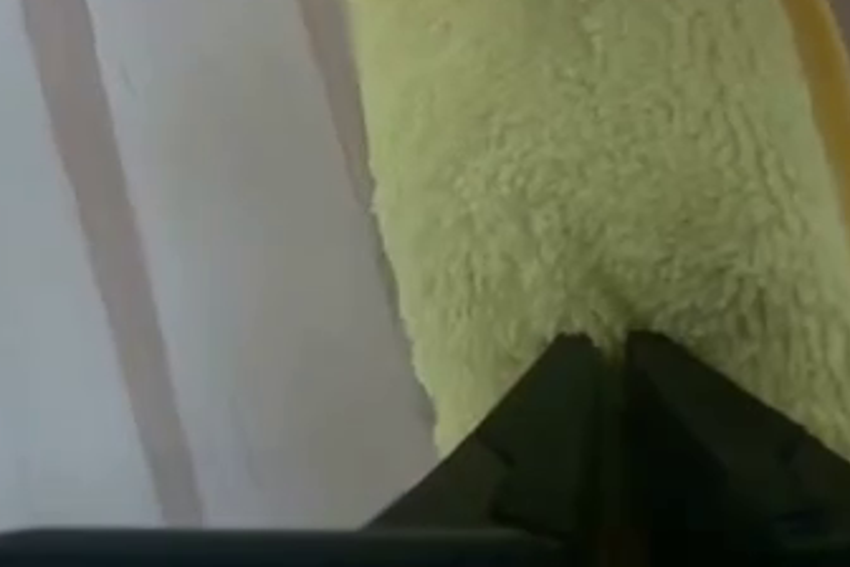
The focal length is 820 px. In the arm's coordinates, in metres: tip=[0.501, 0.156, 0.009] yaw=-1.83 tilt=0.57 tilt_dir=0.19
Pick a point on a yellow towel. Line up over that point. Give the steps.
Yellow towel: at (613, 198)
Where the gripper would land: (620, 358)
Error right in the image ~ 0.003 m
Error up in the image ~ 0.020 m
Image right, in the arm's axes = (cos(yaw), sin(yaw)) = (cos(-1.83), sin(-1.83)) = (-0.256, -0.967)
Image up, in the arm's axes = (-sin(yaw), cos(yaw)) = (0.967, -0.256)
Move = error right * image right + error up * image up = 0.003 * (-0.256, -0.967) + 0.020 * (0.967, -0.256) = (0.019, -0.008) m
Goal = tip + move = (0.501, 0.156) + (0.019, -0.008) = (0.520, 0.148) m
Length of the move = sqrt(0.019**2 + (-0.008)**2) = 0.021 m
Already lined up (within 0.02 m)? 0.021 >= 0.02, so no
